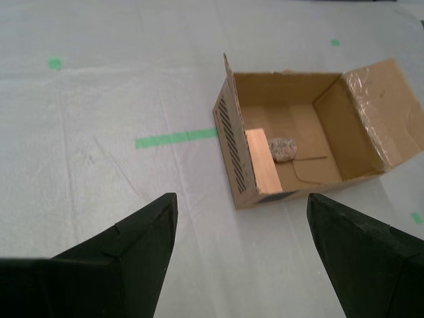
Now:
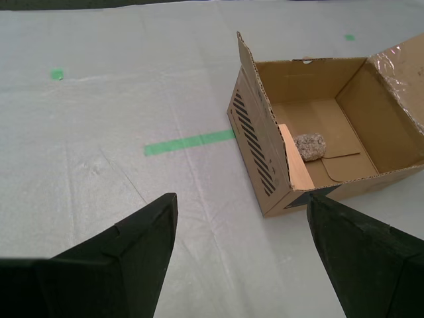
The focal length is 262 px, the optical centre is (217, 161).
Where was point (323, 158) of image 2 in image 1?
[294, 160]
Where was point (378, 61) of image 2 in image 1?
[350, 79]
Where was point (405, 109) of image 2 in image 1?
[365, 126]
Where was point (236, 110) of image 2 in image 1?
[220, 113]
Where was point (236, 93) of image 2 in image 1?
[221, 98]
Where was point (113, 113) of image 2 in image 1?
[108, 106]
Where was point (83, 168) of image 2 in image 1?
[79, 157]
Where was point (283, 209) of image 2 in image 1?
[252, 204]
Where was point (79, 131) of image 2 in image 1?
[76, 122]
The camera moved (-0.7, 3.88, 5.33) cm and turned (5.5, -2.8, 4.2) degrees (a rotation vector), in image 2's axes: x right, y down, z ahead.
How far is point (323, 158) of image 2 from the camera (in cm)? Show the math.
Match in image 1: (294, 160)
Lens distortion: small
Without the rotation = (294, 160) rotated by (-5.5, 2.8, -4.2) degrees = (309, 179)
Parallax in y = 179 - 158 = 21 px
Pixels from centre = 179 - 161 = 18 px
Depth = (focal length * move down - pixels from centre * move ahead) / parallax = (262 * 3.88 - 18 * 5.33) / 21 = (1016.56 - 95.94) / 21 = 920.62 / 21 = 43.8 cm
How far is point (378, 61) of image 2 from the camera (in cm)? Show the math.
Match in image 1: (350, 79)
Lens distortion: small
Without the rotation = (350, 79) rotated by (-5.5, 2.8, -4.2) degrees = (357, 94)
Parallax in y = 94 - 61 = 33 px
Pixels from centre = 94 - 161 = -67 px
Depth = (focal length * move down - pixels from centre * move ahead) / parallax = (262 * 3.88 - (-67) * 5.33) / 33 = (1016.56 - (-357.11)) / 33 = 1373.67 / 33 = 41.6 cm
